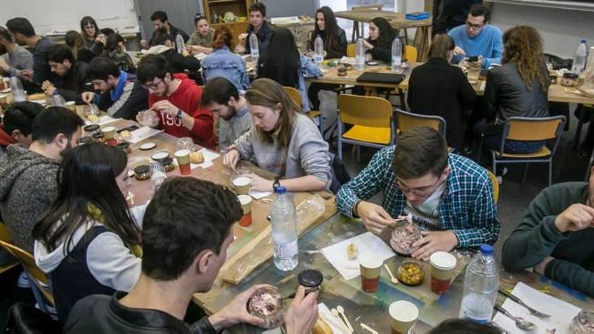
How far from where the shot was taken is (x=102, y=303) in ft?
3.85

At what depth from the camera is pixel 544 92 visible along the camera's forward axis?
3463 mm

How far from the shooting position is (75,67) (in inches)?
187

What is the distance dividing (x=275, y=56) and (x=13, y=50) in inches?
149

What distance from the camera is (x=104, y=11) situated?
26.6 feet

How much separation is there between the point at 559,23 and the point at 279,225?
6125mm

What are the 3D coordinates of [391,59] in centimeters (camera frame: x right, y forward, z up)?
(112, 496, 129)

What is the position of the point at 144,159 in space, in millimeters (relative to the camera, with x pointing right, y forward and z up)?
(-1036, 2812, 50)

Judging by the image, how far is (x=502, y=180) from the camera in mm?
3941

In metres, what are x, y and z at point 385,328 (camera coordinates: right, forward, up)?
(0.29, 1.35, -0.53)

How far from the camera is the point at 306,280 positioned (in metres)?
1.46

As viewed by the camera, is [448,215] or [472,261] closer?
[472,261]

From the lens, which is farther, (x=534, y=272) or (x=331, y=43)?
(x=331, y=43)

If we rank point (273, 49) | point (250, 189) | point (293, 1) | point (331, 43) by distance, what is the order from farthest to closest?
point (293, 1), point (331, 43), point (273, 49), point (250, 189)

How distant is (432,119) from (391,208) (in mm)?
1496

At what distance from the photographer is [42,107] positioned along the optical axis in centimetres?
298

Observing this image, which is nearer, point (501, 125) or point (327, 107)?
point (501, 125)

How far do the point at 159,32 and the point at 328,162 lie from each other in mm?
5449

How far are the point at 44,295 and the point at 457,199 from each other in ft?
7.00

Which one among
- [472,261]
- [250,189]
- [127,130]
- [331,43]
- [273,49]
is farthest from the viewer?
[331,43]

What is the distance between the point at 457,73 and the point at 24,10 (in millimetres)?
7816

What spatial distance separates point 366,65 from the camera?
16.3ft

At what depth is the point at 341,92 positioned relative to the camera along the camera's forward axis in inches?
213
